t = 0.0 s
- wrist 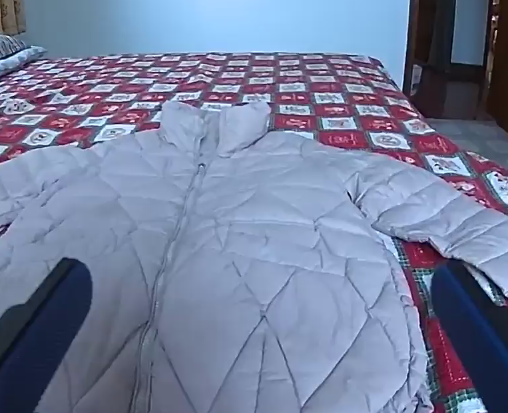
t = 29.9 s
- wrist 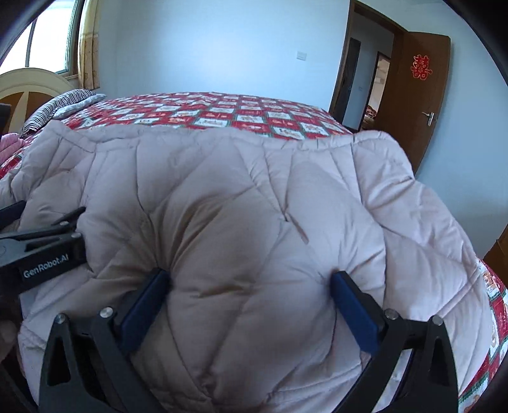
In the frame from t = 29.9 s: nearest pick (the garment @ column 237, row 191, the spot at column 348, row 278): The spot at column 348, row 278
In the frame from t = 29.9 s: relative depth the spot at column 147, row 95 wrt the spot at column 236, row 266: 32.8 in
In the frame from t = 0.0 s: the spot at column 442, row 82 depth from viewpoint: 151.3 in
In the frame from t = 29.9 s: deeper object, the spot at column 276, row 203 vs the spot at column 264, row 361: The spot at column 276, row 203
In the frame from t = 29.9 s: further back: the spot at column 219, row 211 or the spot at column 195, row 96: The spot at column 195, row 96
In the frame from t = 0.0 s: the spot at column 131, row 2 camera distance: 93.4 in
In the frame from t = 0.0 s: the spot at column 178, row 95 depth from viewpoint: 44.1 in
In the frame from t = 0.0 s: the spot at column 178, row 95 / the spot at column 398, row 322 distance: 37.1 in
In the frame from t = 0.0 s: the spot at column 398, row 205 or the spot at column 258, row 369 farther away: The spot at column 398, row 205
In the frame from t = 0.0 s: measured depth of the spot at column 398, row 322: 14.1 in
